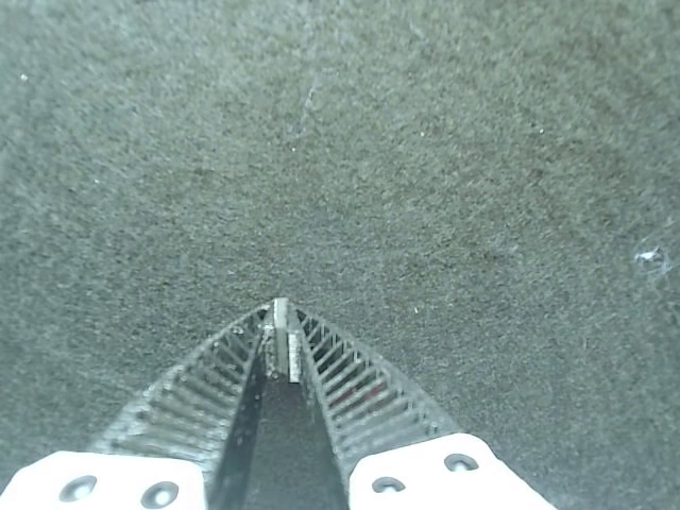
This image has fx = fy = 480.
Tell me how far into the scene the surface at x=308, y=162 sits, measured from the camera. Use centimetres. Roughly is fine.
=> About 14 cm.
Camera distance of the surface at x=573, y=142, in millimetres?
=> About 136 mm.
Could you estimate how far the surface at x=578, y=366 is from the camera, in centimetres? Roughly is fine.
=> About 13 cm.
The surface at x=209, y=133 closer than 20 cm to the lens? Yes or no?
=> Yes.
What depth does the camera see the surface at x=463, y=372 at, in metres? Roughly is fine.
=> About 0.13 m.
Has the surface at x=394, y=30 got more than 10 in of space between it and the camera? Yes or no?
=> No.
